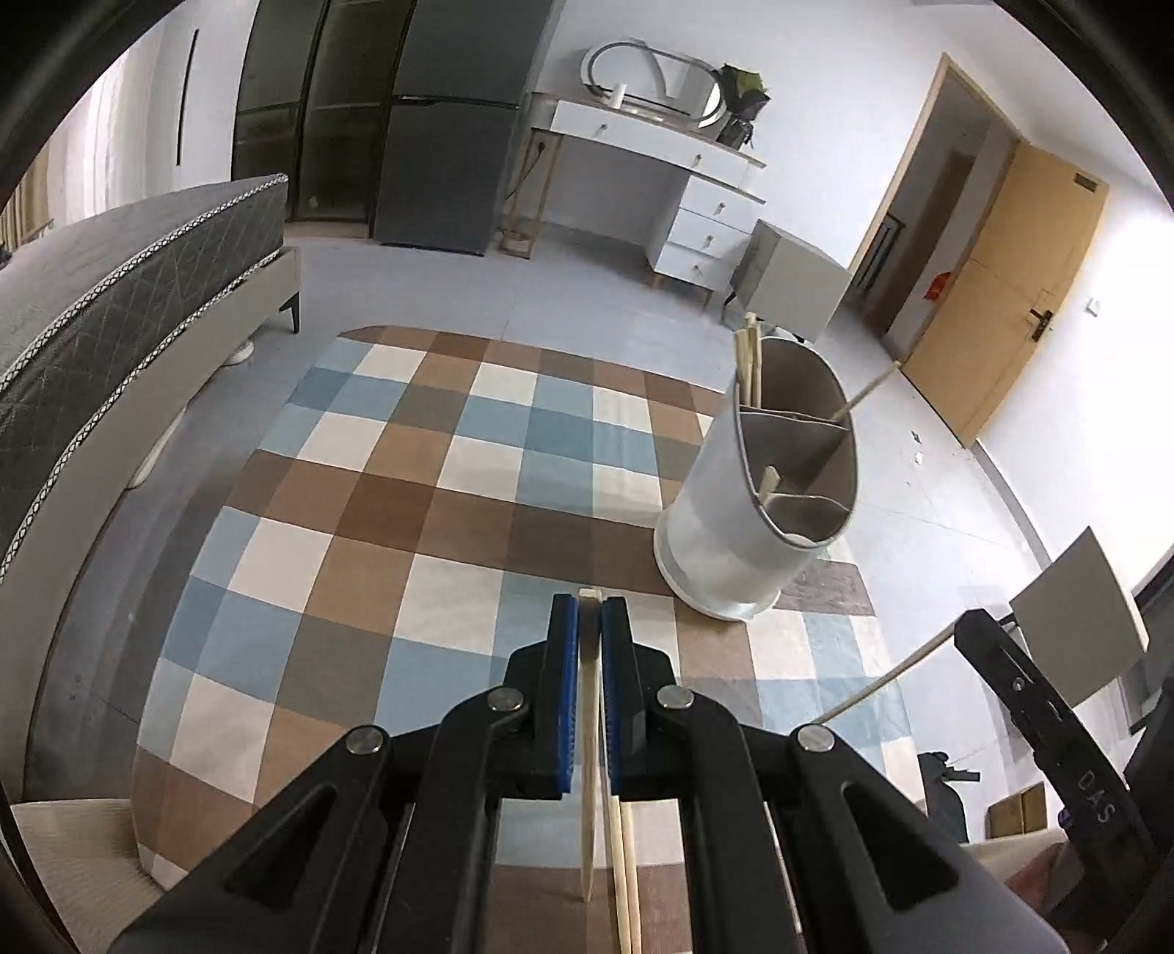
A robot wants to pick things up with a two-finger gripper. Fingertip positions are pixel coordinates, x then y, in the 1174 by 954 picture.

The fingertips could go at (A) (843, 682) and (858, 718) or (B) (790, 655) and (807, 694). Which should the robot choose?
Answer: A

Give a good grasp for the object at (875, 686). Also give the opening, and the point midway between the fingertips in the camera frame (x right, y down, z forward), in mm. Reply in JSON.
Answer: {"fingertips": [[820, 666], [895, 724]], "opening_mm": 61, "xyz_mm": [135, 97, 178]}

